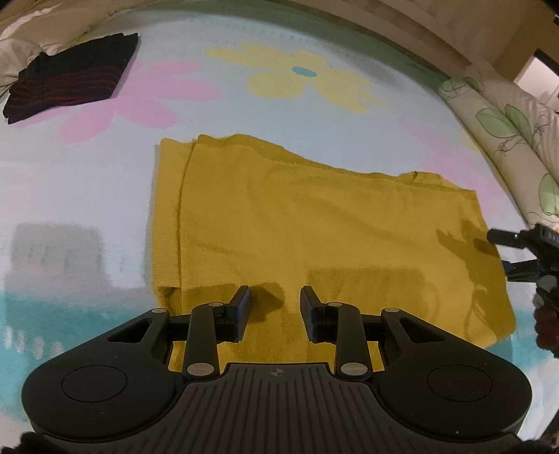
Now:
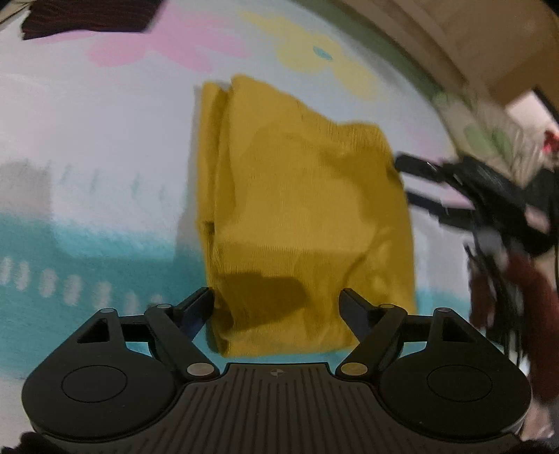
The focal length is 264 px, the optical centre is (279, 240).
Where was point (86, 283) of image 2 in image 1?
hidden
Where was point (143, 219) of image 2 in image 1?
[109, 291]
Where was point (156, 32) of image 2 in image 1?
[122, 94]
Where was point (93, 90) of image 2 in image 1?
[65, 170]
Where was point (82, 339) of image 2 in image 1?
on the gripper
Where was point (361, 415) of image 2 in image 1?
on the gripper
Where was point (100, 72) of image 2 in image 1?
[70, 150]
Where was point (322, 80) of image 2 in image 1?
[302, 100]
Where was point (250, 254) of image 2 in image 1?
hidden
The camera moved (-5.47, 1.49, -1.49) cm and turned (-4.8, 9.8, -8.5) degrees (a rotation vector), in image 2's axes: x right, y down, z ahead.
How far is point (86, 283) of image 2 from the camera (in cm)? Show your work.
In image 1: hidden, so can't triangulate
Estimated depth ≈ 10.3 cm
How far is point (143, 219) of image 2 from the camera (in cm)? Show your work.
In image 1: (109, 291)
Lens distortion: too large to triangulate
Estimated depth ≈ 13.2 cm
